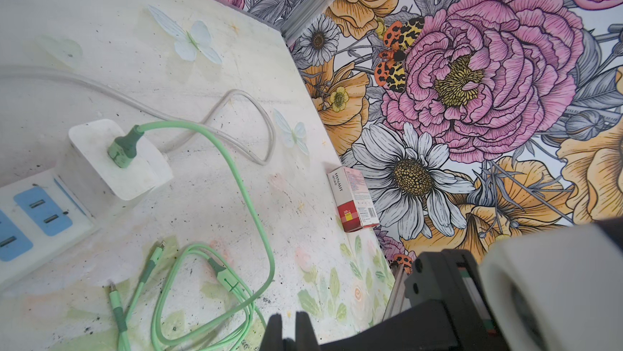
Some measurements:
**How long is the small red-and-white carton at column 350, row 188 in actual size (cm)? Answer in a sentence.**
The true length of the small red-and-white carton at column 350, row 188, not its pixel size, is 13.4 cm.

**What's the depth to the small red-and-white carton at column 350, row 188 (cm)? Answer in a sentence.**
From the viewpoint of this photo, the small red-and-white carton at column 350, row 188 is 53.4 cm away.

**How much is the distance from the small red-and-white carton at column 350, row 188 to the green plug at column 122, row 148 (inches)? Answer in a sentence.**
Measured point to point, the small red-and-white carton at column 350, row 188 and the green plug at column 122, row 148 are 17.5 in apart.

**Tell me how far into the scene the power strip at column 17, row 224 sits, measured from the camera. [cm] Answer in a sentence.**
From the viewpoint of this photo, the power strip at column 17, row 224 is 15.7 cm away.

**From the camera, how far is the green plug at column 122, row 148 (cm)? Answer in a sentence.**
The range from the camera to the green plug at column 122, row 148 is 16.3 cm.

